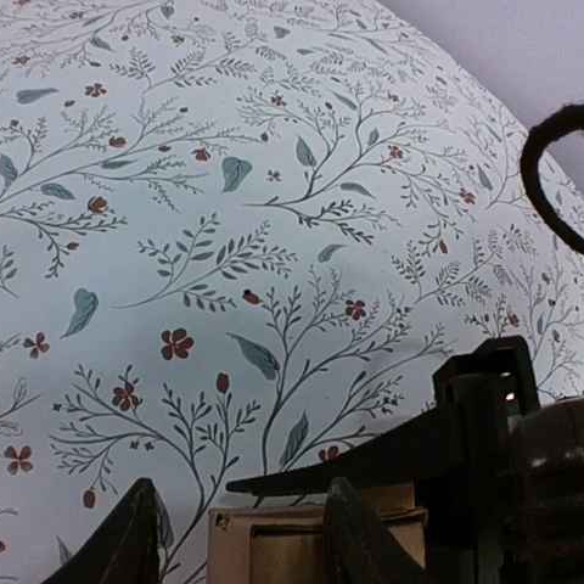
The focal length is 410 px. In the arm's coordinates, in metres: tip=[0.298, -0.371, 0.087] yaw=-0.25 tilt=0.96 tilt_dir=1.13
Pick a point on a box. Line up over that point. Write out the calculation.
Box: pixel (259, 546)
Going straight down, the gripper lands at: (192, 497)
Offset right in the picture: about 0.006 m
Offset up in the picture: about -0.013 m
Picture right, in the arm's axes = (cos(yaw), sin(yaw)) = (cos(-0.25), sin(-0.25)) = (0.969, -0.247)
Picture up, in the arm's axes = (-sin(yaw), cos(yaw)) = (0.247, 0.969)
Move = offset right * picture right + offset up * picture up = 0.006 * (0.969, -0.247) + (-0.013) * (0.247, 0.969) = (0.003, -0.014) m
Goal = tip + move = (0.298, -0.371) + (0.003, -0.014) = (0.301, -0.385) m
Length of the move = sqrt(0.003^2 + (-0.014)^2) = 0.014 m
Lined up already (within 0.02 m)? 0.014 < 0.02, so yes
